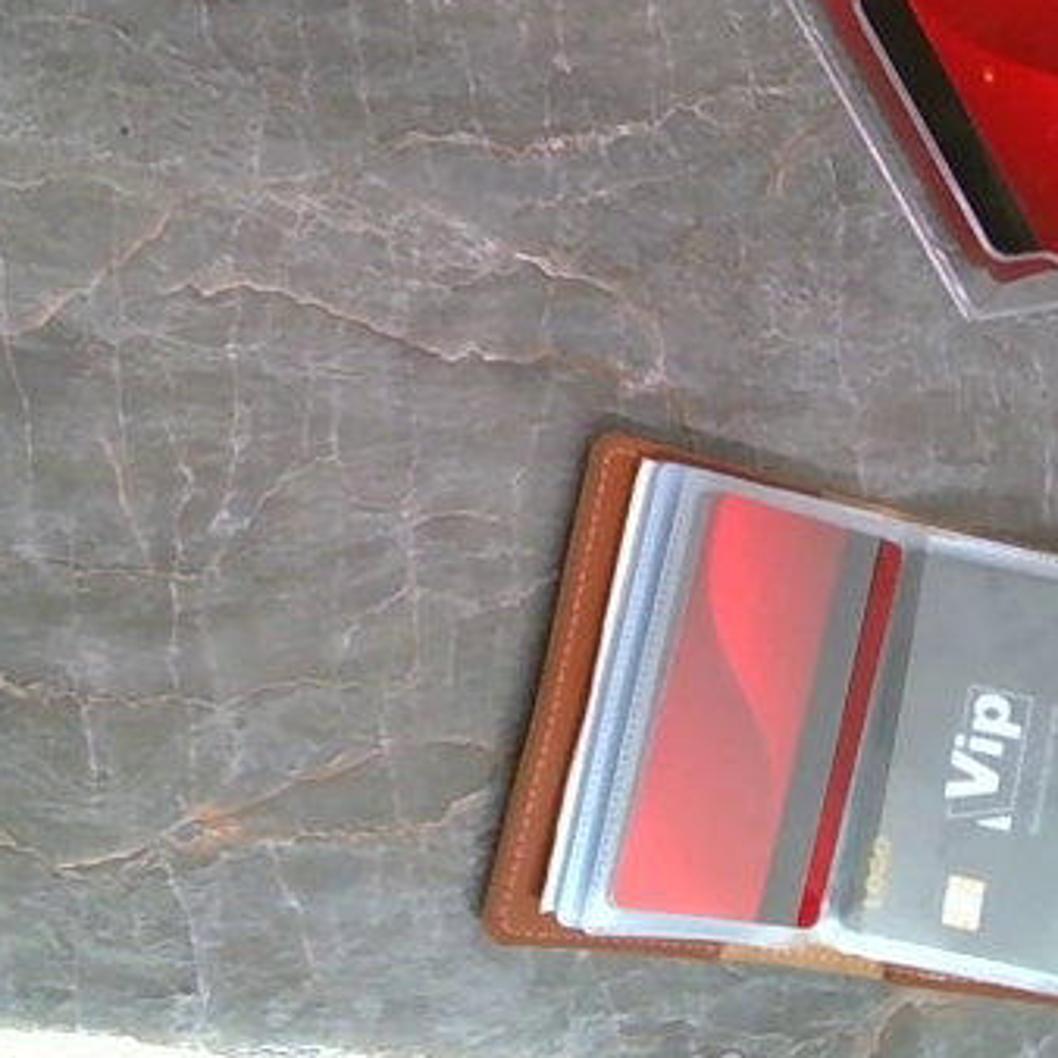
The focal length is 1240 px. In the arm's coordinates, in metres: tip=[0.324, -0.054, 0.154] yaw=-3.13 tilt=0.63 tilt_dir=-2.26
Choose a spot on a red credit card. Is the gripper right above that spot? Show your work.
Red credit card: pixel (752, 708)
Spot straight below the gripper: (188, 572)
Error right in the picture ≈ 0.114 m
Error up in the picture ≈ -0.035 m
Picture right, in the arm's axes = (cos(yaw), sin(yaw)) = (cos(-3.13), sin(-3.13)) = (-1.000, -0.012)
Picture up, in the arm's axes = (-sin(yaw), cos(yaw)) = (0.012, -1.000)
Move = error right × picture right + error up × picture up = 0.114 × (-1.000, -0.012) + (-0.035) × (0.012, -1.000) = (-0.114, 0.034) m
New position = tip + move = (0.324, -0.054) + (-0.114, 0.034) = (0.210, -0.020) m
Length of the move = √((-0.114)² + 0.034²) = 0.119 m
Lined up (within 0.02 m)? 0.119 ≥ 0.02, so no
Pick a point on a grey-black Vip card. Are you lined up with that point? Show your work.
Grey-black Vip card: pixel (1003, 755)
Spot straight below the gripper: (188, 572)
Error right in the picture ≈ 0.179 m
Error up in the picture ≈ -0.052 m
Picture right, in the arm's axes = (cos(yaw), sin(yaw)) = (cos(-3.13), sin(-3.13)) = (-1.000, -0.012)
Picture up, in the arm's axes = (-sin(yaw), cos(yaw)) = (0.012, -1.000)
Move = error right × picture right + error up × picture up = 0.179 × (-1.000, -0.012) + (-0.052) × (0.012, -1.000) = (-0.180, 0.050) m
New position = tip + move = (0.324, -0.054) + (-0.180, 0.050) = (0.144, -0.004) m
Length of the move = √((-0.180)² + 0.050²) = 0.187 m
Lined up (within 0.02 m)? 0.187 ≥ 0.02, so no
